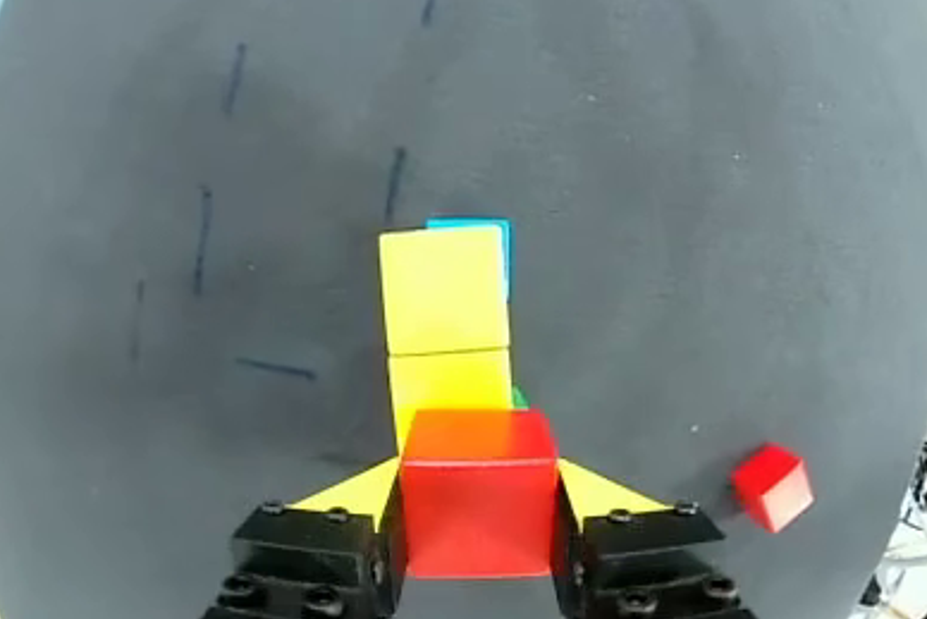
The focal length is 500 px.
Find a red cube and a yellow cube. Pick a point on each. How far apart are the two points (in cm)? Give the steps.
Red cube: at (770, 486), depth ≈ 19.7 cm
Yellow cube: at (440, 276), depth ≈ 12.2 cm
Offset in the image plane ≈ 18.1 cm
Depth offset = 19.7 − 12.2 = 7.5 cm
Straight-line distance = √(offset in the image plane² + depth offset²) = √(18.1² + 7.5²) = 19.6 cm
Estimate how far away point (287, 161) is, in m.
0.205
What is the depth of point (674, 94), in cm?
21.6
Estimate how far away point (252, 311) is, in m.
0.206
